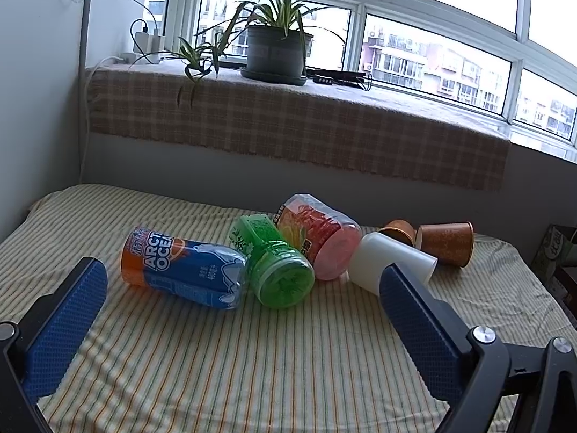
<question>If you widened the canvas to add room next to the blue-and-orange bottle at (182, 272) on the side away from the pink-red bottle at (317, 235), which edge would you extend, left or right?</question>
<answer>Left.</answer>
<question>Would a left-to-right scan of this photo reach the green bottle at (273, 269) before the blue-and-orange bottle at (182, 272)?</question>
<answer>No.</answer>
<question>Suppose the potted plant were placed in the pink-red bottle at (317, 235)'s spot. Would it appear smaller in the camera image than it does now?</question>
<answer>No.</answer>
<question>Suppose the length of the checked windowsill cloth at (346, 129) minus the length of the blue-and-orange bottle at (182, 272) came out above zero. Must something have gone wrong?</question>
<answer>No.</answer>
